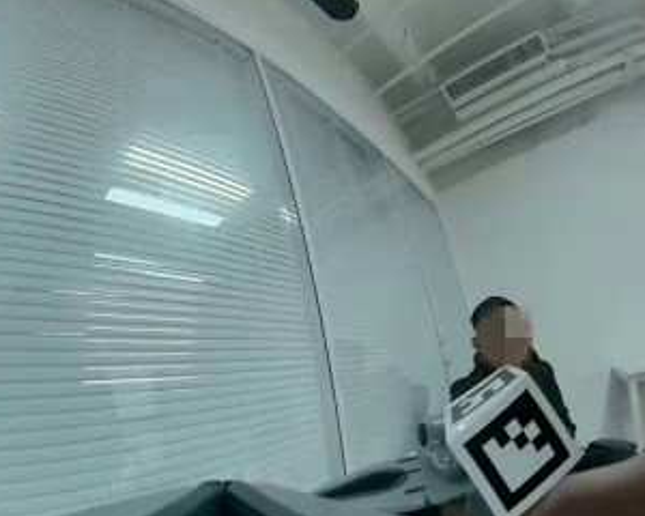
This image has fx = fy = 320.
- point (x=495, y=269) or point (x=213, y=334) nearer to camera
- point (x=213, y=334)
- How far does the camera sit from point (x=394, y=188), in cm?
- 209.5 centimetres
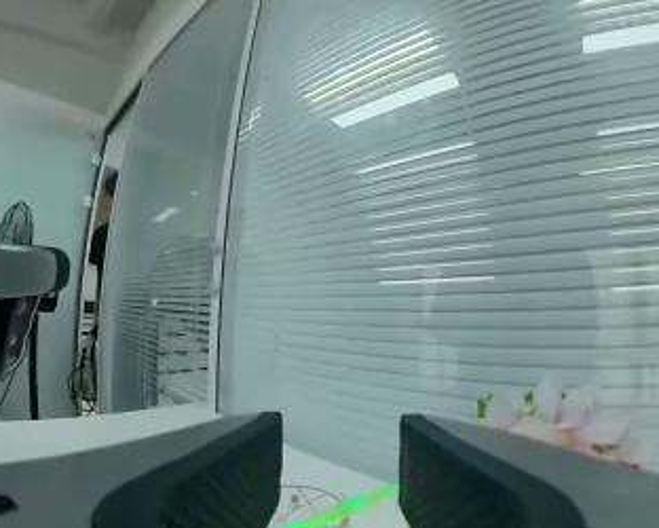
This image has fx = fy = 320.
- point (x=474, y=60) or point (x=41, y=205) nearer to camera
- point (x=474, y=60)
- How far does the camera sit from point (x=505, y=83), in cm?
- 39.4 centimetres
